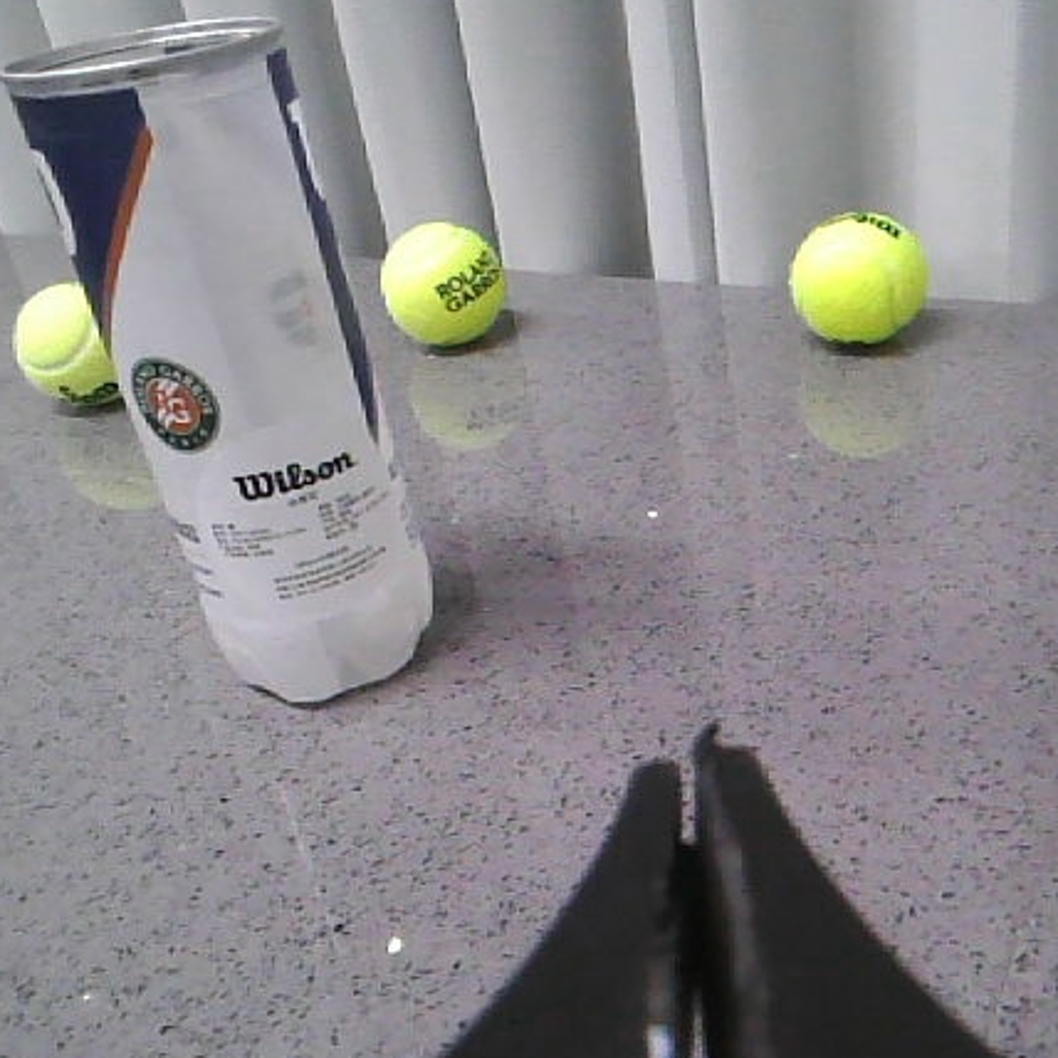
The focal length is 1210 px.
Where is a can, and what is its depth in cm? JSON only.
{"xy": [238, 344], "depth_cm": 34.3}
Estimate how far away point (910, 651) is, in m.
0.40
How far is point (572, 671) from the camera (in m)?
0.41
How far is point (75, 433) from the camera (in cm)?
63.4
